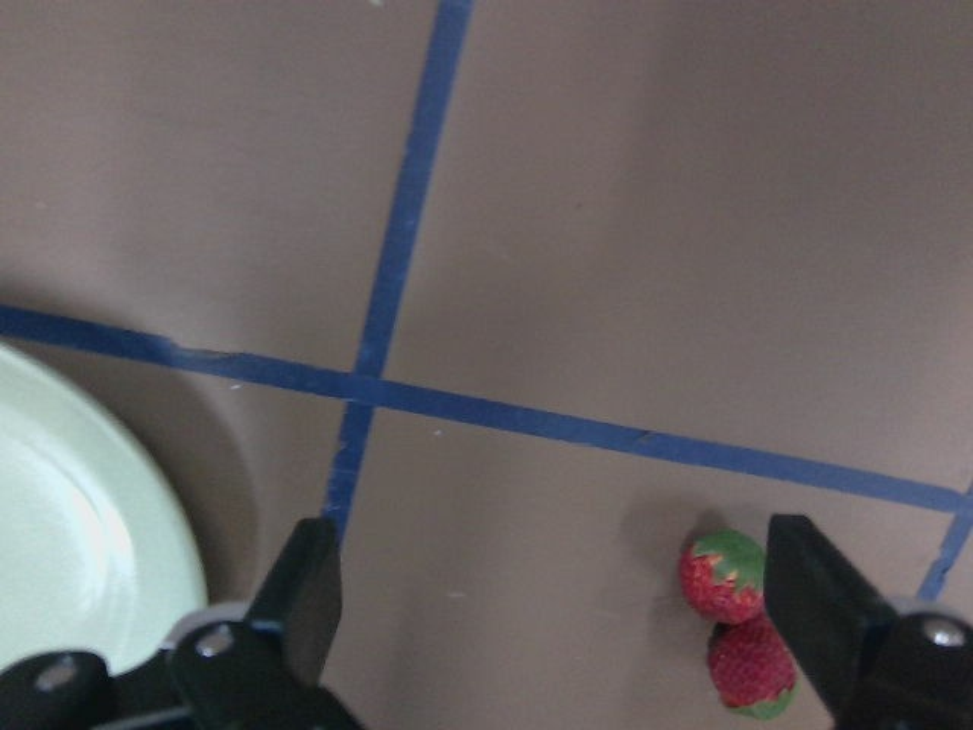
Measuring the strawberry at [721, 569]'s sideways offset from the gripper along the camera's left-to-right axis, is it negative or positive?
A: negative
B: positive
B
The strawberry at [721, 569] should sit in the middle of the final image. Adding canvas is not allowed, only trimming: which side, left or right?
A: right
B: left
B
